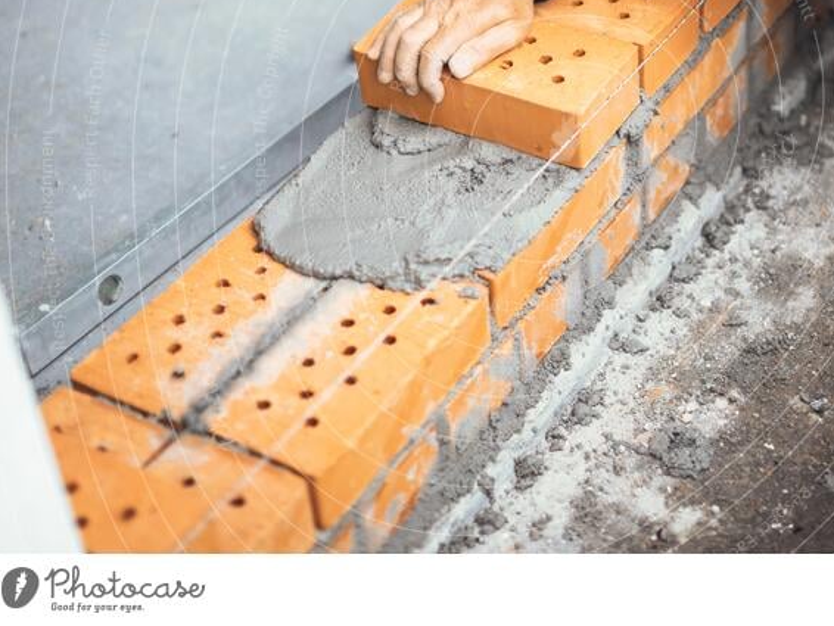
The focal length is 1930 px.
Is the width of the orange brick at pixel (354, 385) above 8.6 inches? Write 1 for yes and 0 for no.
0
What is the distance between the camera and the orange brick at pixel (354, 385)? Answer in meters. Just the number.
1.606
